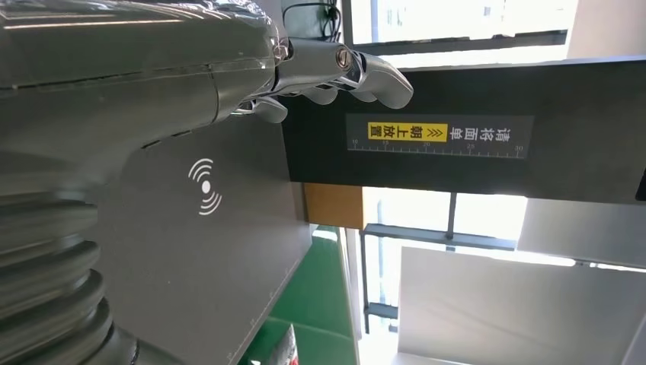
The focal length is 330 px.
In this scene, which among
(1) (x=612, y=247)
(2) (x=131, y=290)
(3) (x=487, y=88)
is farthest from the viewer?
(1) (x=612, y=247)

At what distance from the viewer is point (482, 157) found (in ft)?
1.016

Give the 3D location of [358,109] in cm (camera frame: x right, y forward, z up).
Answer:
(3.4, 33.5, 7.8)

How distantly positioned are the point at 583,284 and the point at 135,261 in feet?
8.645

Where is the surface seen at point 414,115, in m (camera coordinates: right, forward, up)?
(0.087, 0.318, 0.068)

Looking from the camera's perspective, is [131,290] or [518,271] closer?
[131,290]

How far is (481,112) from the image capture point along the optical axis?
0.295 meters

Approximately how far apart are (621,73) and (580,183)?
3.66 inches

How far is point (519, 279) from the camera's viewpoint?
7.293 feet

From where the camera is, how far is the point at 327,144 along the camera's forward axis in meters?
0.367

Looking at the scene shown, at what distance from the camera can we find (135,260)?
0.208 metres

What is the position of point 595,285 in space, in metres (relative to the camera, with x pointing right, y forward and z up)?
(1.707, 2.047, -0.632)

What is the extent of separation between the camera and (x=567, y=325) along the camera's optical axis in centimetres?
221.4

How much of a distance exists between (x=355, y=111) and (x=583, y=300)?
2.560 metres

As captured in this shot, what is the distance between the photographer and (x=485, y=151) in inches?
12.08

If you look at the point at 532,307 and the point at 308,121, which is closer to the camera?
the point at 308,121

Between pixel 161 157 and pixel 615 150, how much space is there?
1.164 feet

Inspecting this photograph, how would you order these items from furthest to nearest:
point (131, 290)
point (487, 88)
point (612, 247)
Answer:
1. point (612, 247)
2. point (487, 88)
3. point (131, 290)

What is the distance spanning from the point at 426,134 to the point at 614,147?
0.493ft

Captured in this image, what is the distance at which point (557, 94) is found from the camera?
0.877 feet

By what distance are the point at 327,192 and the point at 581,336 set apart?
267.6 centimetres

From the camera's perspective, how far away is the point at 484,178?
317 mm
